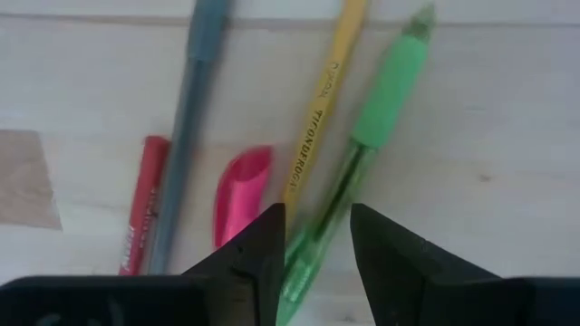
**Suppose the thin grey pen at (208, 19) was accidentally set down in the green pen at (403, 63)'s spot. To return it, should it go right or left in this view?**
Left.

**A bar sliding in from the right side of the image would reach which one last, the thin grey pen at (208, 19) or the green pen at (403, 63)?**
The thin grey pen.

